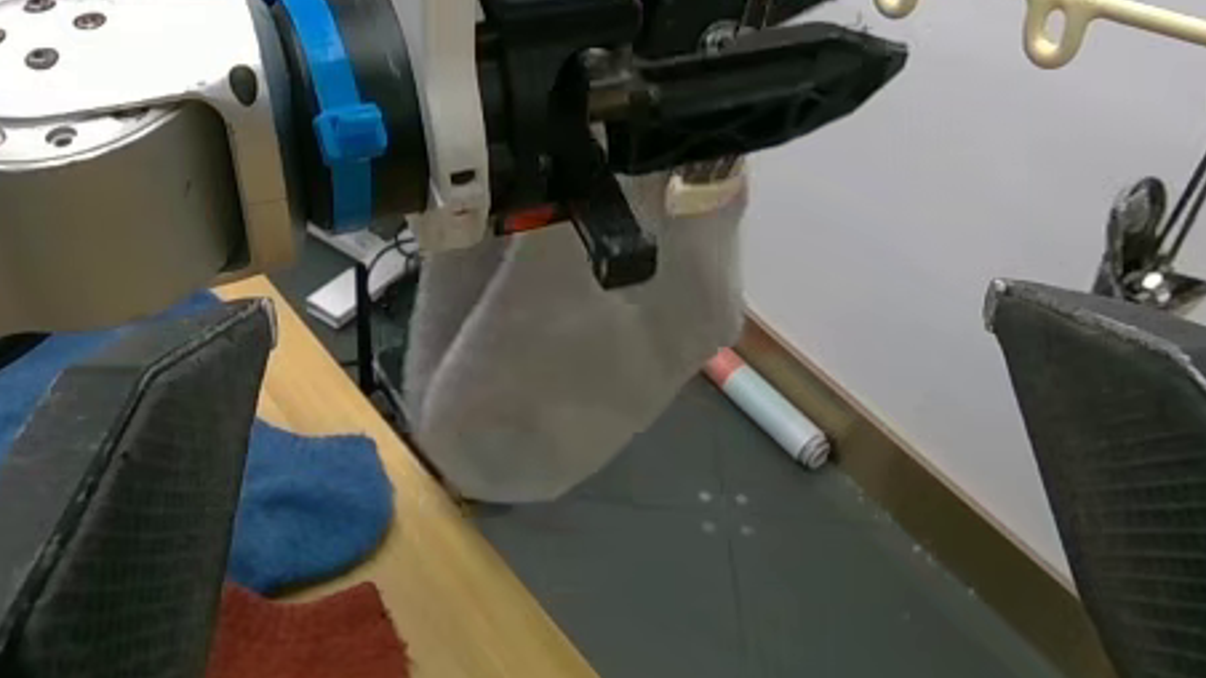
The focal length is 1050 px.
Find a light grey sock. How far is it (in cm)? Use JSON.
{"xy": [574, 340], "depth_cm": 31.5}
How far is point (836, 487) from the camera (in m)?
1.305
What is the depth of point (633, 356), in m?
0.328
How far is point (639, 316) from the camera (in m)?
0.314
